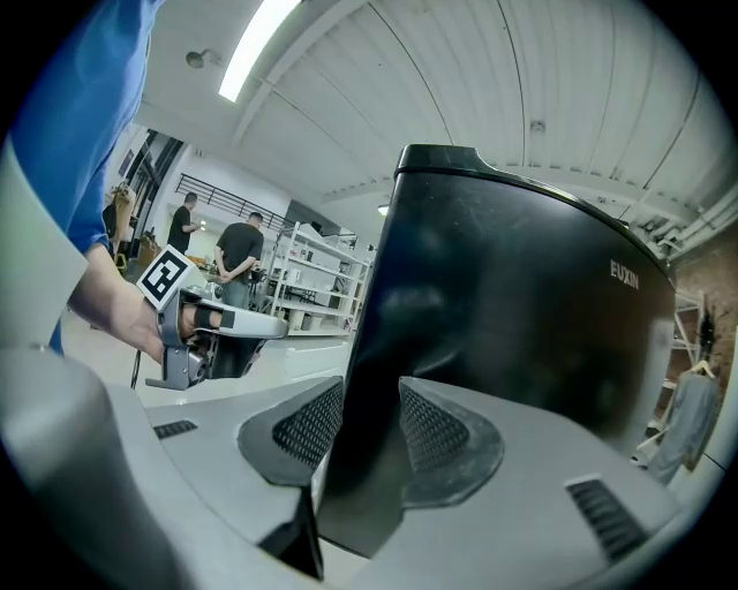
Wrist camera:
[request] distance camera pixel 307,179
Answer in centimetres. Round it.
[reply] 273
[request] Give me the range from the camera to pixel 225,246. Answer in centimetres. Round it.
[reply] 152
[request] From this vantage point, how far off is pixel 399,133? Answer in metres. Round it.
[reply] 1.46
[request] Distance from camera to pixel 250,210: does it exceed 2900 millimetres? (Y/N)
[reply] Y
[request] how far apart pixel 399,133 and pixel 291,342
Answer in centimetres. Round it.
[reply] 338
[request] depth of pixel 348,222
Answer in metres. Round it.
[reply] 4.11
